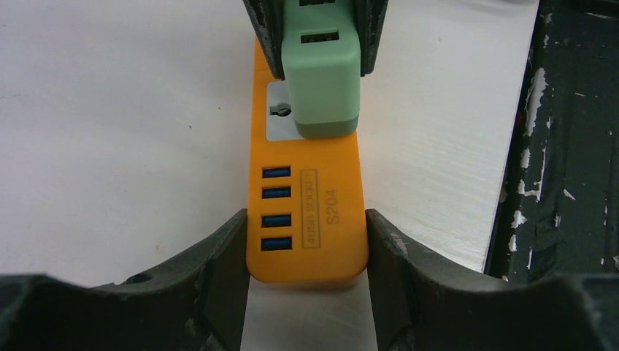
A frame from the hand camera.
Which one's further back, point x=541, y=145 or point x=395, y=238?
Point x=541, y=145
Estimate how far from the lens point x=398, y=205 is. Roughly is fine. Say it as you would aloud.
Sixteen centimetres
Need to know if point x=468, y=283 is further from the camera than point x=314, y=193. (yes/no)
No
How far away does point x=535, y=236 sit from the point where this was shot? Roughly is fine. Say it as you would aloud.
Fifteen centimetres
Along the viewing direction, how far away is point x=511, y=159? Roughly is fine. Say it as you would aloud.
Sixteen centimetres
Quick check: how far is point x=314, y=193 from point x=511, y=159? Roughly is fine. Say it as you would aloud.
Eleven centimetres
